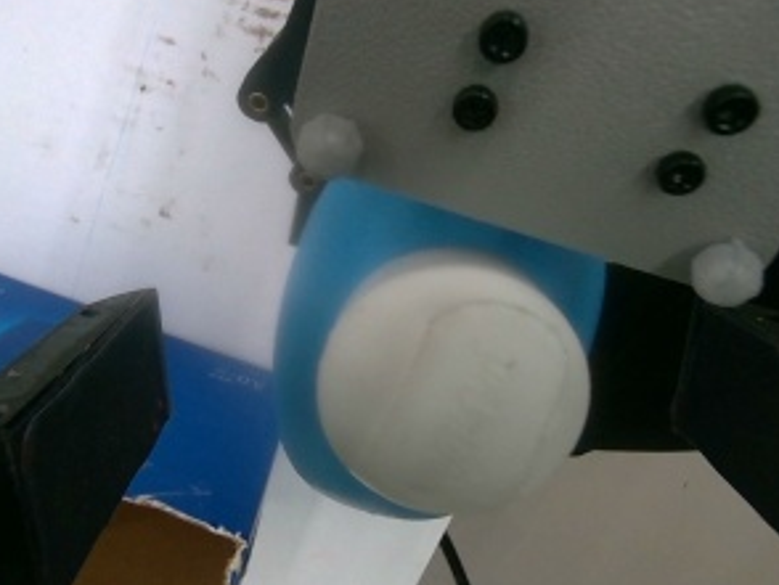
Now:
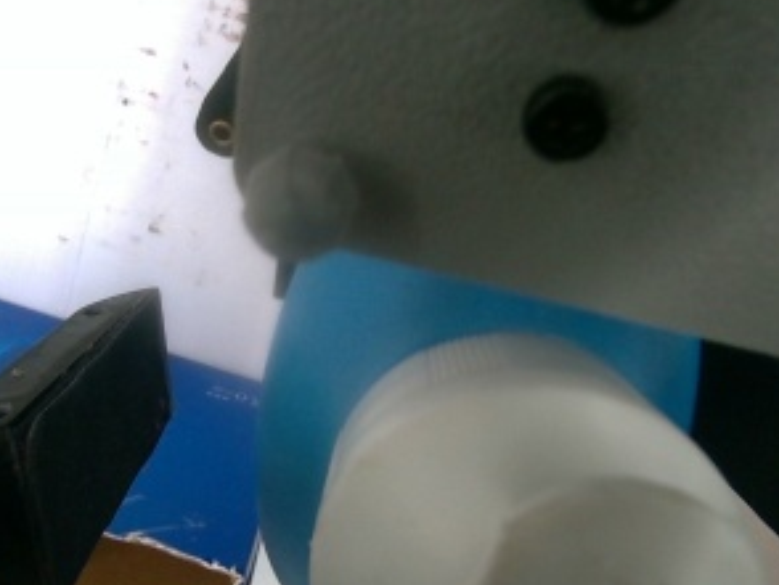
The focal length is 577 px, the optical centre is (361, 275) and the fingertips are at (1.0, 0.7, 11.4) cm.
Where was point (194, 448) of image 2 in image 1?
[199, 424]
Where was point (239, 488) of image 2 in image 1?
[242, 463]
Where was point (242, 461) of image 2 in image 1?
[245, 438]
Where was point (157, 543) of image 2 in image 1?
[166, 507]
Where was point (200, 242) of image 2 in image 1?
[208, 228]
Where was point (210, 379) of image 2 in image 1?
[213, 362]
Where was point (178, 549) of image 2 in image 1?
[185, 512]
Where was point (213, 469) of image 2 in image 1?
[217, 444]
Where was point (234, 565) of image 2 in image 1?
[239, 531]
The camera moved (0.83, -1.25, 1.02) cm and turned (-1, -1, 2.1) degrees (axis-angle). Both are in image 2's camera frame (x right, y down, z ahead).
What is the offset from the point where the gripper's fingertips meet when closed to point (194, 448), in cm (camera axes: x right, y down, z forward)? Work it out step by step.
Match in image 1: (199, 424)
Lens distortion: small
With the camera's turn undone = (199, 424) rotated by (1, 1, -2.1) degrees = (216, 418)
Shift in y = 418 - 448 = -30 px
Pixels from centre = 418 - 275 = 143 px
Depth = (focal length * move down - pixels from centre * move ahead) / shift = (577 * (-1.25) - 143 * 1.02) / (-30) = (-721.25 - 145.86) / (-30) = -867.11 / (-30) = 28.9 cm
Right of the camera = (x - centre x) * depth / focal length = (194 - 361) * 28.9 / 577 = -8.4 cm
Down from the camera = (y - centre y) * depth / focal length = (448 - 275) * 28.9 / 577 = 8.7 cm
Offset = (right, down, depth) - fingertips = (-8.4, 8.7, 28.9) - (1.0, 0.7, 11.4) = (-9.4, 8.0, 17.5) cm
Between the fingers? no
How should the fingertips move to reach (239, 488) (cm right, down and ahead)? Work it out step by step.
Match in image 1: (242, 463)
Lens distortion: small
With the camera's turn undone = (242, 463) rotated by (1, 1, -2.1) degrees = (260, 455)
Shift in y = 455 - 488 = -33 px
Pixels from centre = 455 - 275 = 180 px
Depth = (focal length * move down - pixels from centre * move ahead) / shift = (577 * (-1.25) - 180 * 1.02) / (-33) = (-721.25 - 183.6) / (-33) = -904.85 / (-33) = 27.4 cm
Right of the camera = (x - centre x) * depth / focal length = (239 - 361) * 27.4 / 577 = -5.8 cm
Down from the camera = (y - centre y) * depth / focal length = (488 - 275) * 27.4 / 577 = 10.1 cm
Offset = (right, down, depth) - fingertips = (-5.8, 10.1, 27.4) - (1.0, 0.7, 11.4) = (-6.8, 9.4, 16.0) cm
Between the fingers? no
